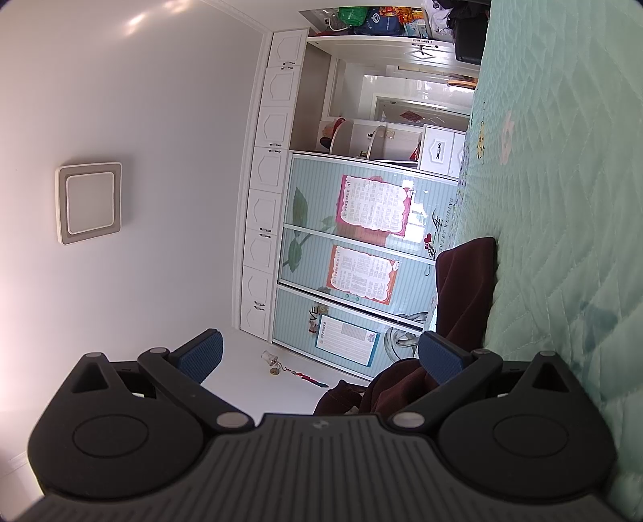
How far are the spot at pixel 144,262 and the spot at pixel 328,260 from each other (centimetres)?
167.1cm
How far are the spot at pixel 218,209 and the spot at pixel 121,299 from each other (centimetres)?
127.5cm
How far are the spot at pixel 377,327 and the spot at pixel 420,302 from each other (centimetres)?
49.8cm
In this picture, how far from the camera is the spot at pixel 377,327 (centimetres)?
281.9cm
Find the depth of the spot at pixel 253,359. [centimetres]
302.1cm
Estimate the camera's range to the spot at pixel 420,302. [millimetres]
2603mm
